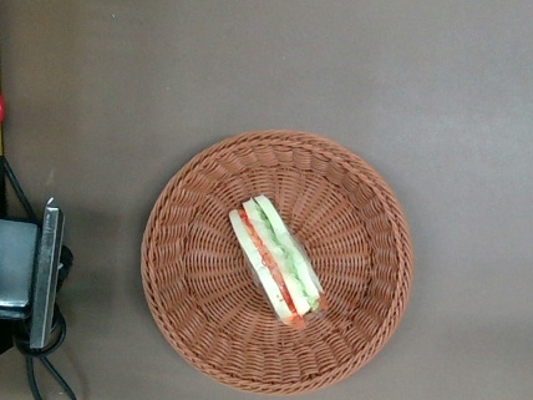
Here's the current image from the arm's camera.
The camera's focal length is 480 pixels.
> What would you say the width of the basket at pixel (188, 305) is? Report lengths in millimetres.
Approximately 293 millimetres
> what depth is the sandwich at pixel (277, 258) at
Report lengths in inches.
Approximately 19 inches
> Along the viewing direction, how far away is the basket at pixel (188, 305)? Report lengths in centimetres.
Approximately 57 centimetres
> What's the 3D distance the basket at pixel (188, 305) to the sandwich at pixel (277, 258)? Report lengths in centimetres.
Approximately 14 centimetres
